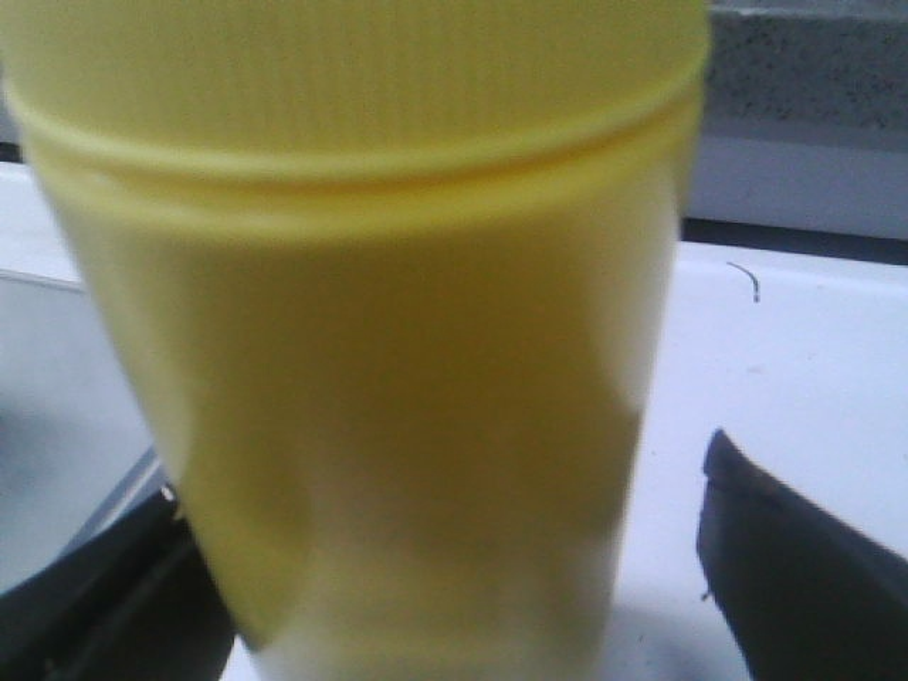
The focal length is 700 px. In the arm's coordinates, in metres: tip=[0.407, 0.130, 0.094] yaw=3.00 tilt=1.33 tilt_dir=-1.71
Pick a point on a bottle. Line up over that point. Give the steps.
Bottle: at (371, 230)
Going straight down, the gripper lands at: (467, 515)
Offset right in the picture ≈ -0.008 m
Offset up in the picture ≈ -0.011 m (as if seen from straight overhead; perspective puts the point's pixel above the landing spot)
Picture right, in the arm's axes = (cos(yaw), sin(yaw)) = (cos(3.00), sin(3.00)) = (-0.990, 0.141)
Picture up, in the arm's axes = (-sin(yaw), cos(yaw)) = (-0.141, -0.990)
Move = offset right × picture right + offset up × picture up = -0.008 × (-0.990, 0.141) + (-0.011) × (-0.141, -0.990) = (0.009, 0.010) m
New position = tip + move = (0.407, 0.130) + (0.009, 0.010) = (0.416, 0.140) m
Distance to move = √(0.009² + 0.010²) = 0.013 m
Lined up already (within 0.02 m)? 0.013 < 0.02, so yes
